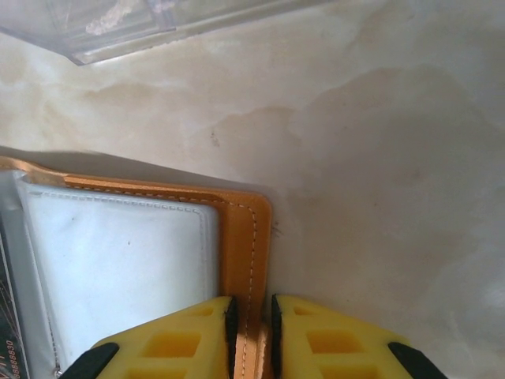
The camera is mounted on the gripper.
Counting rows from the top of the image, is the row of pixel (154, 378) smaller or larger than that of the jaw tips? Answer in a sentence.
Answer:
The row number is larger for pixel (154, 378).
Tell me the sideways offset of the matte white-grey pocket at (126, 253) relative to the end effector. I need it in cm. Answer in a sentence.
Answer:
Taken left-right from the claw, the matte white-grey pocket at (126, 253) is located 3.9cm to the left.
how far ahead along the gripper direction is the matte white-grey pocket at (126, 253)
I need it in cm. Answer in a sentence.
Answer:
Only counting the approach direction, the matte white-grey pocket at (126, 253) is forward of the fingertip plane by 0.8cm.
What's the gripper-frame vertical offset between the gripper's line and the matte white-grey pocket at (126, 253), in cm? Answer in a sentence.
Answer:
Looking through the wrist camera, the vertical separation between the gripper's forward line and the matte white-grey pocket at (126, 253) is 1.5cm up.
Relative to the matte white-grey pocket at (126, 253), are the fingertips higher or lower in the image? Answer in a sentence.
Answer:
In the image, the fingertips appear lower than the matte white-grey pocket at (126, 253).
